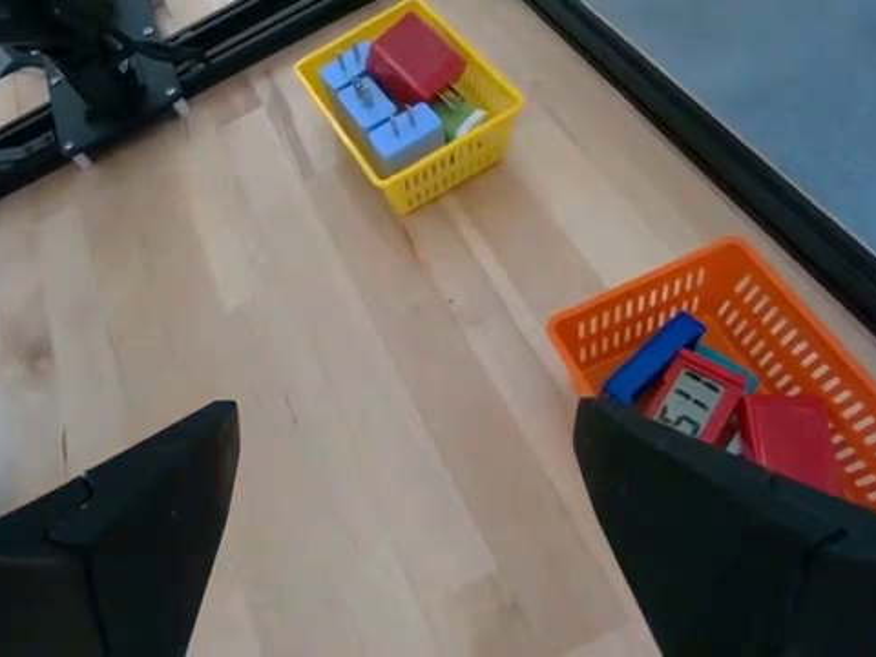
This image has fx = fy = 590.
Against the yellow tray @ <437, 174>, is the orange tray @ <719, 283> positioned right or left in this shot?
A) right
B) left
A
I need the red block @ <417, 64> at the orange tray @ <719, 283>. Do I move it left or right in the picture?
A) left
B) right
B
If the red block @ <417, 64> were slid to the yellow tray @ <437, 174>, which way would it move in the image, down or up?
A) up
B) down
B
Considering only the vertical axis of the image, is the orange tray @ <719, 283> down or up from the red block @ <417, 64>?
A) up
B) down
B
